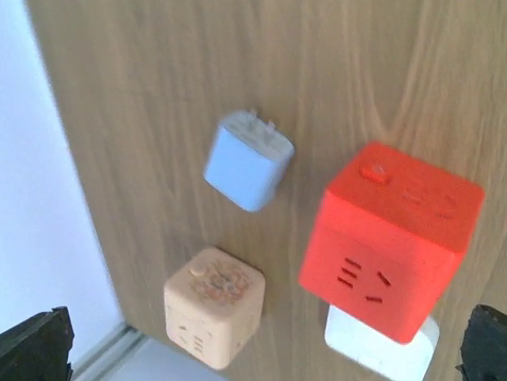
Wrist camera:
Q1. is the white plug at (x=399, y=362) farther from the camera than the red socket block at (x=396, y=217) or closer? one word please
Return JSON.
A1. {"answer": "farther"}

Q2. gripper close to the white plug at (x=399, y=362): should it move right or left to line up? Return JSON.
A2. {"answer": "right"}

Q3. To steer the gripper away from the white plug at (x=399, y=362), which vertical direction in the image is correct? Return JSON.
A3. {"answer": "up"}

